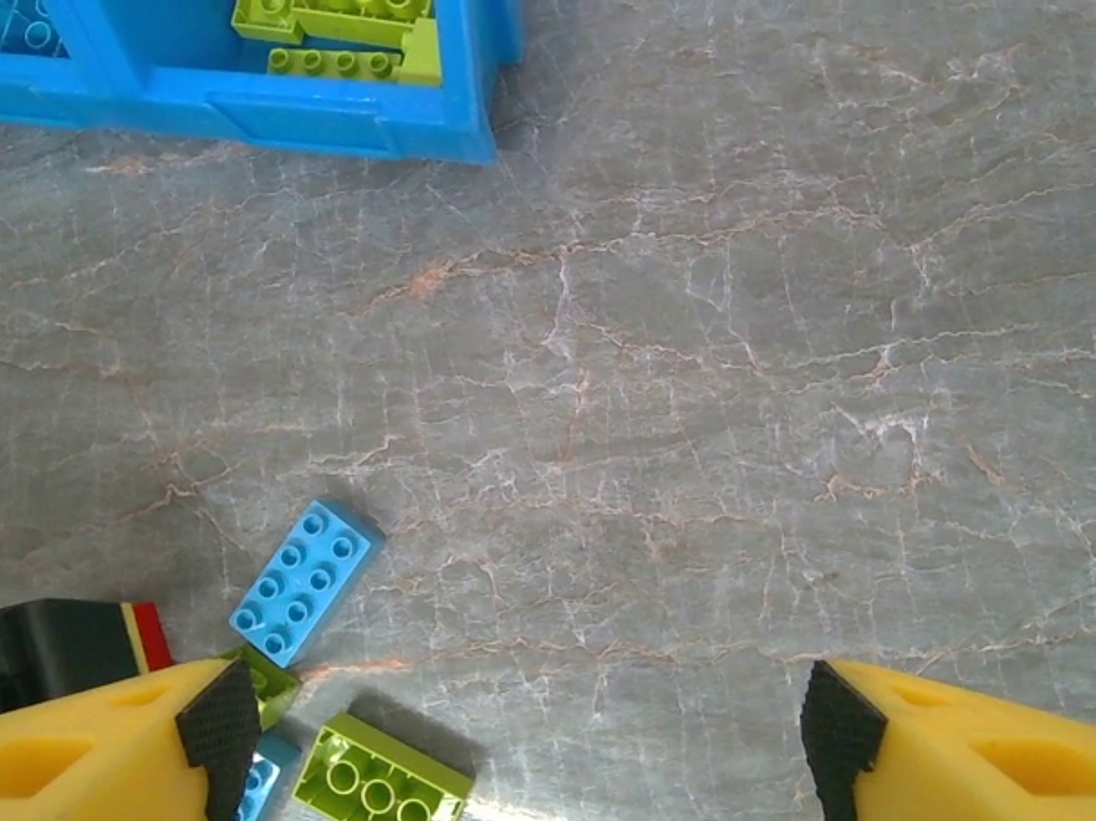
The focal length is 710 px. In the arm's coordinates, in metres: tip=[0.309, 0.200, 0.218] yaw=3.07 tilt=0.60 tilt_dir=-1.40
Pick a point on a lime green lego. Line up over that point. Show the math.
Lime green lego: pixel (363, 776)
Going straight down, the gripper lands at: (606, 572)
Gap right in the picture ≈ -0.096 m
Gap up in the picture ≈ -0.079 m
Picture right, in the arm's axes = (cos(yaw), sin(yaw)) = (cos(3.07), sin(3.07)) = (-0.997, 0.072)
Picture up, in the arm's axes = (-sin(yaw), cos(yaw)) = (-0.072, -0.997)
Move = gap right × picture right + gap up × picture up = -0.096 × (-0.997, 0.072) + (-0.079) × (-0.072, -0.997) = (0.101, 0.072) m
Target = tip + move = (0.309, 0.200) + (0.101, 0.072) = (0.410, 0.272) m
Distance to move = √(0.101² + 0.072²) = 0.124 m
Lined up before moving (within 0.02 m)? 0.124 ≥ 0.02, so no
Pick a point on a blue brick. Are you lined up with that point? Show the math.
Blue brick: pixel (331, 545)
Going straight down, the gripper lands at: (606, 572)
Gap right in the picture ≈ -0.109 m
Gap up in the picture ≈ 0.011 m
Picture right, in the arm's axes = (cos(yaw), sin(yaw)) = (cos(3.07), sin(3.07)) = (-0.997, 0.072)
Picture up, in the arm's axes = (-sin(yaw), cos(yaw)) = (-0.072, -0.997)
Move = gap right × picture right + gap up × picture up = -0.109 × (-0.997, 0.072) + 0.011 × (-0.072, -0.997) = (0.108, -0.019) m
Target = tip + move = (0.309, 0.200) + (0.108, -0.019) = (0.417, 0.181) m
Distance to move = √(0.108² + (-0.019)²) = 0.110 m
Lined up (within 0.02 m)? 0.110 ≥ 0.02, so no
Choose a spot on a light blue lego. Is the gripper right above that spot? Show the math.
Light blue lego: pixel (275, 753)
Going straight down, the gripper lands at: (606, 572)
Gap right in the picture ≈ -0.137 m
Gap up in the picture ≈ -0.074 m
Picture right, in the arm's axes = (cos(yaw), sin(yaw)) = (cos(3.07), sin(3.07)) = (-0.997, 0.072)
Picture up, in the arm's axes = (-sin(yaw), cos(yaw)) = (-0.072, -0.997)
Move = gap right × picture right + gap up × picture up = -0.137 × (-0.997, 0.072) + (-0.074) × (-0.072, -0.997) = (0.142, 0.064) m
Target = tip + move = (0.309, 0.200) + (0.142, 0.064) = (0.451, 0.264) m
Distance to move = √(0.142² + 0.064²) = 0.156 m
Lined up (within 0.02 m)? 0.156 ≥ 0.02, so no
